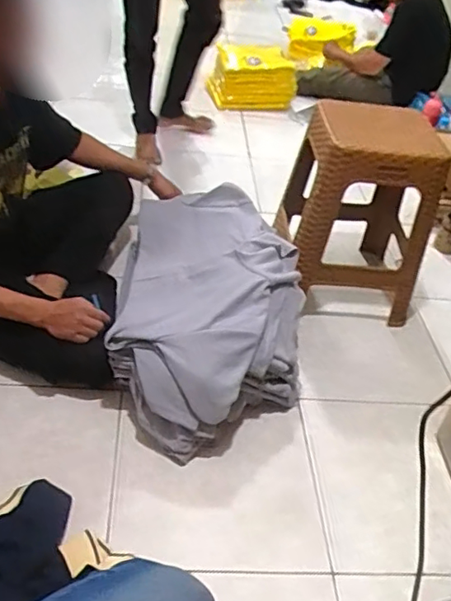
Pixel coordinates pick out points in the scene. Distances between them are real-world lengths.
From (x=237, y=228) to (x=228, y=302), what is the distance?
27.8 cm

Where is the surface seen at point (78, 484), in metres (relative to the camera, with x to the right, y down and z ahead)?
(-0.280, 0.351, 1.067)

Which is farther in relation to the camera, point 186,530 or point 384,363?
point 384,363

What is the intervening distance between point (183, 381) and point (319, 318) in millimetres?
552

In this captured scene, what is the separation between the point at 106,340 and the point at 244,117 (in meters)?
1.816

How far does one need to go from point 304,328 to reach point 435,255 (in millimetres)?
691

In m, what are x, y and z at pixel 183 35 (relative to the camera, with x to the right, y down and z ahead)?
(-0.160, -1.007, 2.184)

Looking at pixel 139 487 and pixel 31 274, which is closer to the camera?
pixel 139 487

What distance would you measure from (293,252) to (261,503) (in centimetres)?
57.3

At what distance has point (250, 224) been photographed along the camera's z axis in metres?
1.369

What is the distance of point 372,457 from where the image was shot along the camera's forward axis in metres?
1.198

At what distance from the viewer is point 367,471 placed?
116.5 centimetres

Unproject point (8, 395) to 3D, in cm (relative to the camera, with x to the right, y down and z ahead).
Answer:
(-48.1, 21.0, 123.9)

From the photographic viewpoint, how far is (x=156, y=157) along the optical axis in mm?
2203

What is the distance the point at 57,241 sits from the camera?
151.3 centimetres

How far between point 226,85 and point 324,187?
151.0 cm

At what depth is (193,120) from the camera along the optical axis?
8.088 ft

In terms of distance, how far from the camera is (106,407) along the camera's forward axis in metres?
1.215

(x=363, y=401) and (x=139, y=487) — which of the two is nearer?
(x=139, y=487)

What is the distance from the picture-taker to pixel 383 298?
1523 millimetres

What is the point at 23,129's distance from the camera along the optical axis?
1385 mm

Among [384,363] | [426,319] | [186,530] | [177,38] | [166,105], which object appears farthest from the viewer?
[166,105]

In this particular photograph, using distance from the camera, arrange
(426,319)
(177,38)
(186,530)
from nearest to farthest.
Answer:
(186,530) → (426,319) → (177,38)
